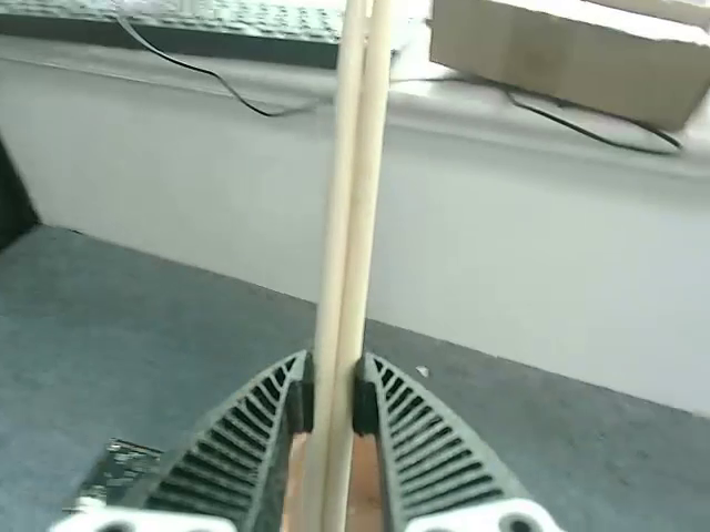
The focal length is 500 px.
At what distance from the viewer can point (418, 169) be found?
0.44 metres

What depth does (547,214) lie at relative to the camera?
427mm

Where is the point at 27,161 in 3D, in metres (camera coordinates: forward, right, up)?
(0.640, -0.433, 0.135)

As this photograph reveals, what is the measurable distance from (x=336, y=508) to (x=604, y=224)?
0.36 metres

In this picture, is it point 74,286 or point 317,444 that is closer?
point 317,444

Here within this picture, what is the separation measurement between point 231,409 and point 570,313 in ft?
1.44

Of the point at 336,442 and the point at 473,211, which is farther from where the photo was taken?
the point at 473,211

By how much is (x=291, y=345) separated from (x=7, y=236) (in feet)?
1.52

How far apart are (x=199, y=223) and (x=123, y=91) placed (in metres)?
0.16

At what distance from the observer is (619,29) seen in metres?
0.32

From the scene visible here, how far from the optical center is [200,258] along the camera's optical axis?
0.63 meters

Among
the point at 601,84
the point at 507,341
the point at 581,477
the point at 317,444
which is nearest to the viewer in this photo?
the point at 317,444

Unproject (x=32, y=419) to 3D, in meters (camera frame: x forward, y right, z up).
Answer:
(0.477, -0.318, -0.146)

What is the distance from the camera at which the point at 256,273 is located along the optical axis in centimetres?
61.0

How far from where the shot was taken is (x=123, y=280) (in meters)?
0.64

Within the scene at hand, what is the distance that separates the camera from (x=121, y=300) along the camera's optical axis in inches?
23.91

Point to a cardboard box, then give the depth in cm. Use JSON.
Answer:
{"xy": [566, 50], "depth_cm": 34.2}

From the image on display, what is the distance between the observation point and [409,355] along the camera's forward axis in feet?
1.74
